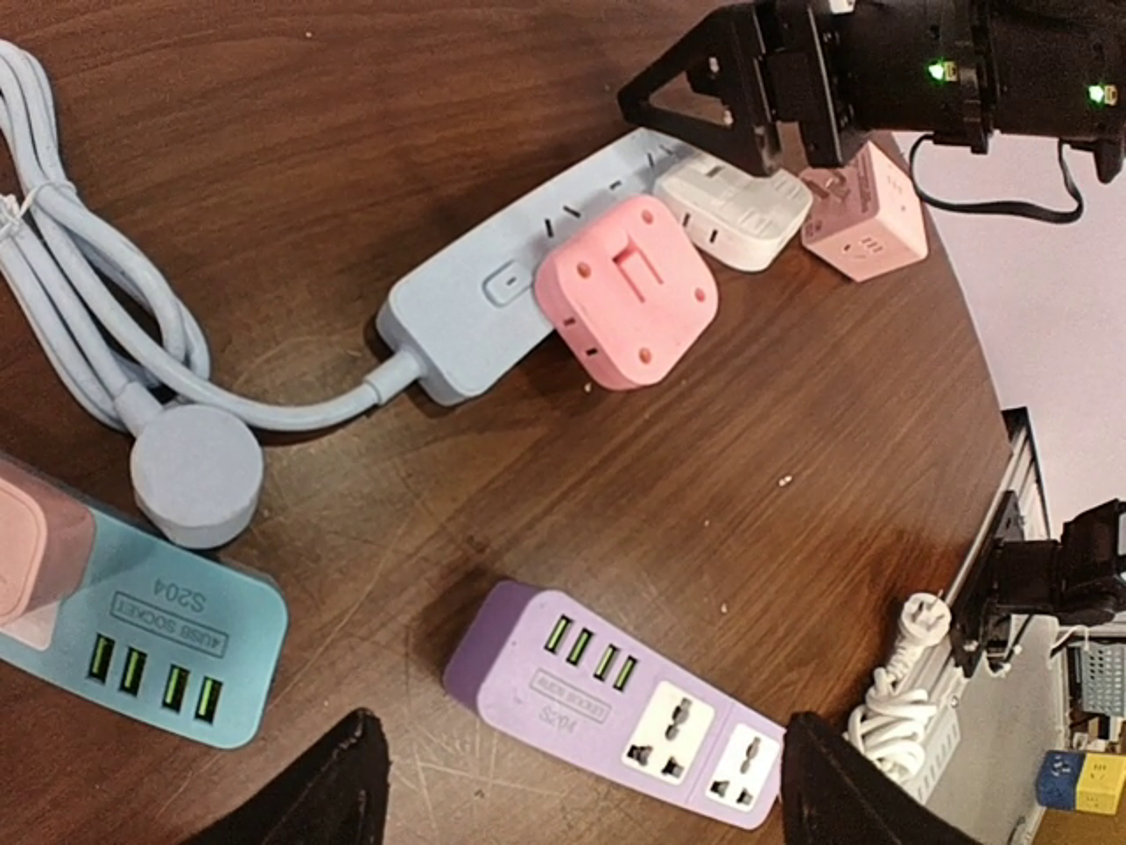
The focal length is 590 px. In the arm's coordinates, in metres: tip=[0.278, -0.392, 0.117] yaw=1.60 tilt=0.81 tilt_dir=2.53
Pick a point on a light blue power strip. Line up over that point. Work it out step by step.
Light blue power strip: at (166, 638)
Where the gripper would land: (412, 652)
Gap right in the image ≈ -0.077 m
Gap up in the image ≈ 0.008 m
Image right, in the arm's axes = (cos(yaw), sin(yaw)) = (cos(1.60), sin(1.60)) = (-0.029, 1.000)
Image up, in the arm's axes = (-sin(yaw), cos(yaw)) = (-1.000, -0.029)
Move = gap right * image right + gap up * image up = -0.077 * (-0.029, 1.000) + 0.008 * (-1.000, -0.029) = (-0.006, -0.077) m
New position = tip + move = (0.278, -0.392) + (-0.006, -0.077) = (0.272, -0.469) m
Distance to move = sqrt((-0.006)^2 + (-0.077)^2) = 0.077 m
Lined up before the move (within 0.02 m)? 0.077 >= 0.02, so no
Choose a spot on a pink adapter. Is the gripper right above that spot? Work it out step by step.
Pink adapter: at (627, 291)
Where the gripper would land: (412, 652)
Gap right in the image ≈ 0.056 m
Gap up in the image ≈ 0.122 m
Image right, in the arm's axes = (cos(yaw), sin(yaw)) = (cos(1.60), sin(1.60)) = (-0.029, 1.000)
Image up, in the arm's axes = (-sin(yaw), cos(yaw)) = (-1.000, -0.029)
Move = gap right * image right + gap up * image up = 0.056 * (-0.029, 1.000) + 0.122 * (-1.000, -0.029) = (-0.124, 0.052) m
New position = tip + move = (0.278, -0.392) + (-0.124, 0.052) = (0.154, -0.340) m
Distance to move = sqrt((-0.124)^2 + 0.052^2) = 0.134 m
Lined up (within 0.02 m)? 0.134 >= 0.02, so no
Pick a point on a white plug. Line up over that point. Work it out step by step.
White plug: at (741, 219)
Where the gripper would land: (412, 652)
Gap right in the image ≈ 0.094 m
Gap up in the image ≈ 0.153 m
Image right, in the arm's axes = (cos(yaw), sin(yaw)) = (cos(1.60), sin(1.60)) = (-0.029, 1.000)
Image up, in the arm's axes = (-sin(yaw), cos(yaw)) = (-1.000, -0.029)
Move = gap right * image right + gap up * image up = 0.094 * (-0.029, 1.000) + 0.153 * (-1.000, -0.029) = (-0.156, 0.090) m
New position = tip + move = (0.278, -0.392) + (-0.156, 0.090) = (0.122, -0.302) m
Distance to move = sqrt((-0.156)^2 + 0.090^2) = 0.180 m
Lined up before the move (within 0.02 m)? 0.180 >= 0.02, so no
